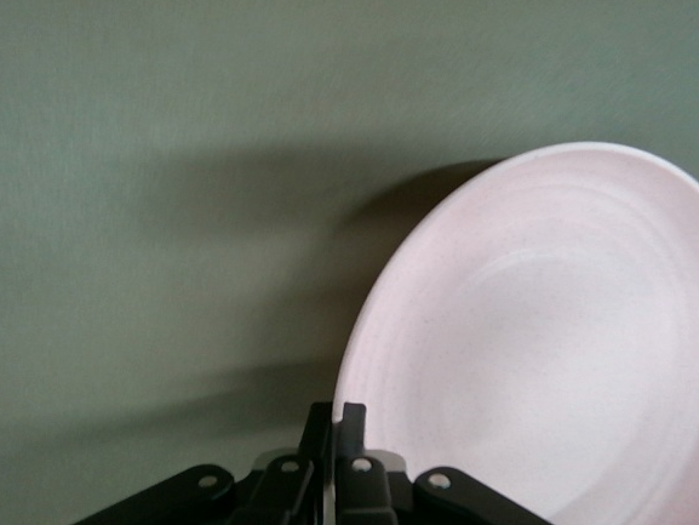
Is the spot at (669,352) nearer to the point the photo was taken from than the spot at (271,10)?
no
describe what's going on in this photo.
a black gripper at the bottom has its fingers at the rim of a pale pink plate, which runs off the right side of the photo. behind it is a plain grey-green surface with dark, soft shadows to the left of the plate.
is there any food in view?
no, there's no food anywhere in the photo.
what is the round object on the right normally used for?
serving or eating food
How far from the pink plate at (556,353) is the spot at (595,460)? Use a full sentence.
distance from the spot at (595,460) to the pink plate at (556,353) is roughly 5.8 centimeters
Hey, which is nearer the camera, the spot at (86,24) or the pink plate at (556,353)? Use a full sentence.
In this photo, of the spot at (86,24) and the pink plate at (556,353), the one closer to the camera is the spot at (86,24).
What distance separates the spot at (603,64) from the camera? Use a full sentence.
The camera sees the spot at (603,64) at a depth of 18.6 centimeters.
